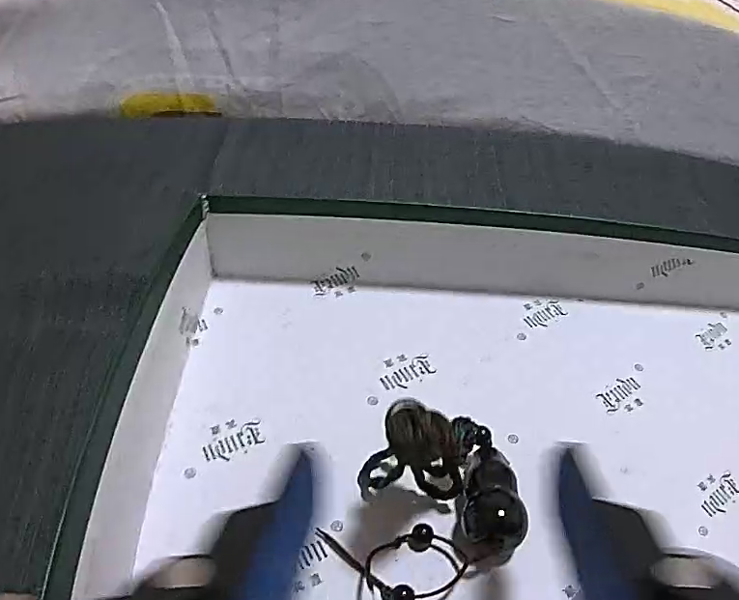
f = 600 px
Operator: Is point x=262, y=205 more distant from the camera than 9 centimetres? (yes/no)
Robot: yes
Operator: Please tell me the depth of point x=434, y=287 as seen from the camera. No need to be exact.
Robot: ~22 centimetres
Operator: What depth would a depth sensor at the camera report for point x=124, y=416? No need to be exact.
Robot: ~14 centimetres
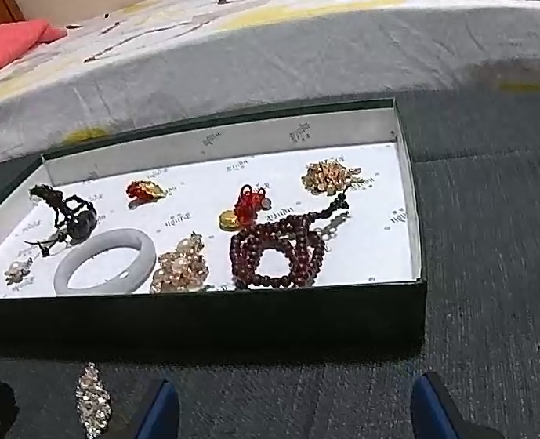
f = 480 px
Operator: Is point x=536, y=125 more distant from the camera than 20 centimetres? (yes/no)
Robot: yes
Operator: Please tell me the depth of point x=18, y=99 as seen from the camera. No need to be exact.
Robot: ~67 centimetres
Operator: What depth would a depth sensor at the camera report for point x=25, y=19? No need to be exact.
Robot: ~208 centimetres
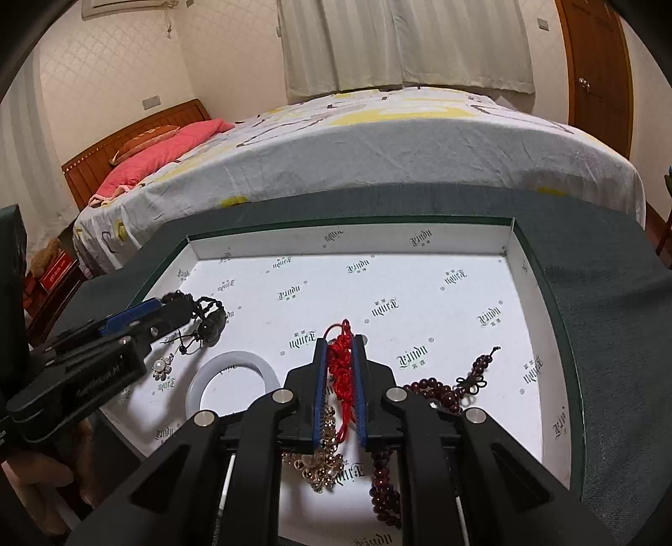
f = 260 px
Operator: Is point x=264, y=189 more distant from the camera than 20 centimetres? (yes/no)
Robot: yes
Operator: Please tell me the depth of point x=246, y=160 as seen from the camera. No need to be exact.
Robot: ~42 centimetres
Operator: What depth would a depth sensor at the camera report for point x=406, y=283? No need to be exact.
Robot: ~19 centimetres
